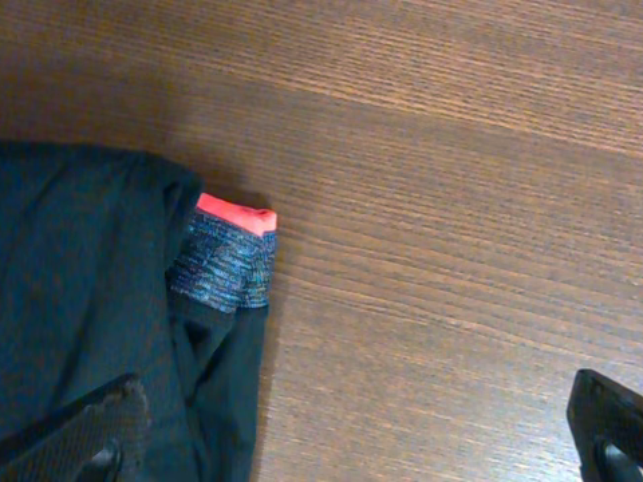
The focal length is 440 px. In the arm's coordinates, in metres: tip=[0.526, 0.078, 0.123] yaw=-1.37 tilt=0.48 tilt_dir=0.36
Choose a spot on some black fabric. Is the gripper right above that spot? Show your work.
Black fabric: at (60, 218)
Where the gripper would land: (381, 312)
Offset right in the picture ≈ -0.133 m
Offset up in the picture ≈ 0.043 m
Picture right, in the arm's axes = (cos(yaw), sin(yaw)) = (cos(-1.37), sin(-1.37)) = (0.199, -0.980)
Picture up, in the arm's axes = (-sin(yaw), cos(yaw)) = (0.980, 0.199)
Move = offset right × picture right + offset up × picture up = -0.133 × (0.199, -0.980) + 0.043 × (0.980, 0.199) = (0.016, 0.139) m
Goal = tip + move = (0.526, 0.078) + (0.016, 0.139) = (0.542, 0.217) m
Length of the move = √(0.016² + 0.139²) = 0.140 m
Lined up (within 0.02 m)? 0.140 ≥ 0.02, so no
